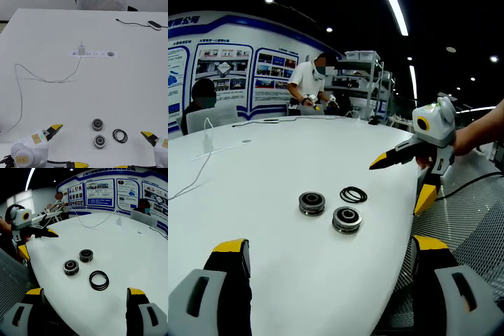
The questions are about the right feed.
### For my lab report, what is the width of the wheels at (311, 203)?
It's about 4.0cm across.

### Work out how far the wheels at (311, 203) is from the camera's viewpoint.
22.3cm or so.

